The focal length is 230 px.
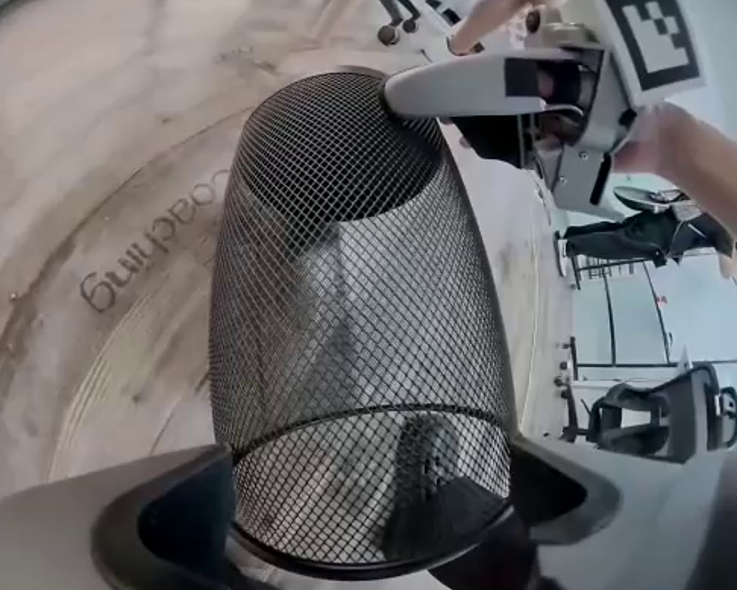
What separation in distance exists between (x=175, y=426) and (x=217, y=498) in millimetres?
166

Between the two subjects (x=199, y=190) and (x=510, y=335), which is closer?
(x=199, y=190)

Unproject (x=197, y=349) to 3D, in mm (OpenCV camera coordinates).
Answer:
(-168, 48, 192)

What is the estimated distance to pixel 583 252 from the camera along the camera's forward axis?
151.0 centimetres

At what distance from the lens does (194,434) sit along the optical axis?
169 mm

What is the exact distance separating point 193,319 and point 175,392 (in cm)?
7.3

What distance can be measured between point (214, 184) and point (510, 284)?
80.9 cm

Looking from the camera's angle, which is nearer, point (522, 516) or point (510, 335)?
point (522, 516)

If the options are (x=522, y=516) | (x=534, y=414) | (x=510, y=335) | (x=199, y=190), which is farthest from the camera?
(x=534, y=414)

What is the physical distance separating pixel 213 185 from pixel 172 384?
8.43 inches

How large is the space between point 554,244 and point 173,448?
90.24 inches

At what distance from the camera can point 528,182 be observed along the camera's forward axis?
4.208 ft

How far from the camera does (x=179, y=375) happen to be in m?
0.18

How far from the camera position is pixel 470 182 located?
63.7 centimetres

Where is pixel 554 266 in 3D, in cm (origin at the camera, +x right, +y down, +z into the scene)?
(134.1, -25.6, 140.7)

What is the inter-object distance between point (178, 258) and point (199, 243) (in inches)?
1.05

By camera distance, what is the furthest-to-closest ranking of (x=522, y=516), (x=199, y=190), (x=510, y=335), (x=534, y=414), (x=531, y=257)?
(x=531, y=257) → (x=534, y=414) → (x=510, y=335) → (x=199, y=190) → (x=522, y=516)

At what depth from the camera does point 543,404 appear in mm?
888

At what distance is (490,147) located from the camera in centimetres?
17.4

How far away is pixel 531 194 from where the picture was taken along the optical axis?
126.6 cm

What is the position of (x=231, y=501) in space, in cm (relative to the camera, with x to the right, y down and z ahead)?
(-6.3, 8.9, 6.8)

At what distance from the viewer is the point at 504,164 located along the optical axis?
0.96 m

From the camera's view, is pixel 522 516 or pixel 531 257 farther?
pixel 531 257
